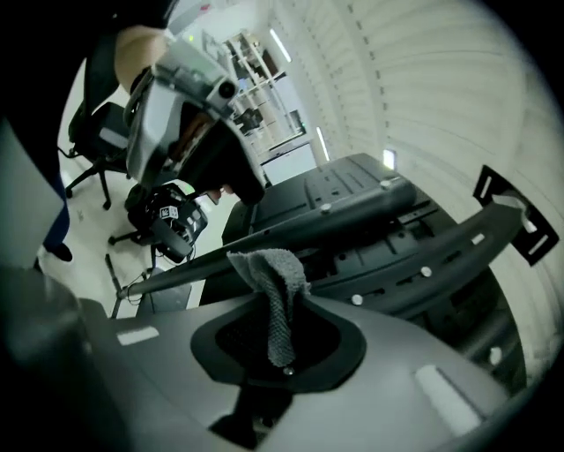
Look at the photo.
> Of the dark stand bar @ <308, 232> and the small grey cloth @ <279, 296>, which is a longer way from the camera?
Measured from the camera, the farther of the dark stand bar @ <308, 232> and the small grey cloth @ <279, 296> is the dark stand bar.
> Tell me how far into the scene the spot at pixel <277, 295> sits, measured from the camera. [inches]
The camera is separated from the spot at pixel <277, 295> by 3.6 inches.
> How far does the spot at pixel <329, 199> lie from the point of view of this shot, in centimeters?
The distance from the camera to the spot at pixel <329, 199> is 26.9 centimeters.
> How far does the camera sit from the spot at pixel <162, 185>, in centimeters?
From where the picture was taken, the spot at pixel <162, 185> is about 69.6 centimeters away.
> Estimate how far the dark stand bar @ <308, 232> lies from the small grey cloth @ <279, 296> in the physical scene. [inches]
The vector from the small grey cloth @ <279, 296> to the dark stand bar @ <308, 232> has a length of 4.1 inches.
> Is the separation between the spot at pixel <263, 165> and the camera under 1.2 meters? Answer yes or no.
No
